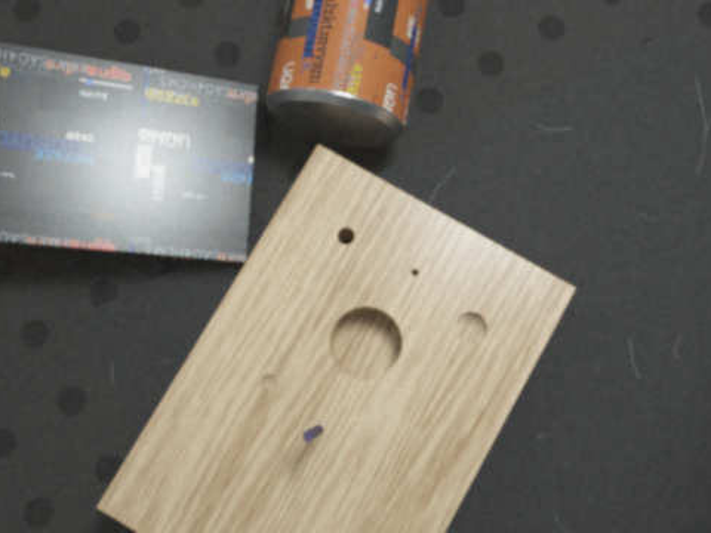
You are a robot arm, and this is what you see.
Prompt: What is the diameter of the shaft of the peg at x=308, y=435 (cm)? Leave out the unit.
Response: 0.5

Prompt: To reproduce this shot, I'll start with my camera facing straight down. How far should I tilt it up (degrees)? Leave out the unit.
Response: 9

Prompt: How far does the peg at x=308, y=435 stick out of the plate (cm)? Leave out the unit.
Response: 4.5

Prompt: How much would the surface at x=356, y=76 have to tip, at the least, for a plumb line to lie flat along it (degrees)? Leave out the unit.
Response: 72

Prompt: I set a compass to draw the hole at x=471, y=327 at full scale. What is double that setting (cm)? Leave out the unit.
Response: 1.6

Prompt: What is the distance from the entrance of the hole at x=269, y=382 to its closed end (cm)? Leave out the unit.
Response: 0.4

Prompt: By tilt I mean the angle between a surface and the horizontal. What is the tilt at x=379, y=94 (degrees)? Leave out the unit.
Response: 40

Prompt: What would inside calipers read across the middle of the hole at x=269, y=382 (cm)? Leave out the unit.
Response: 0.8

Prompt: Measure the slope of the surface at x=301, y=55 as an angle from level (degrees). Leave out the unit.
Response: 29

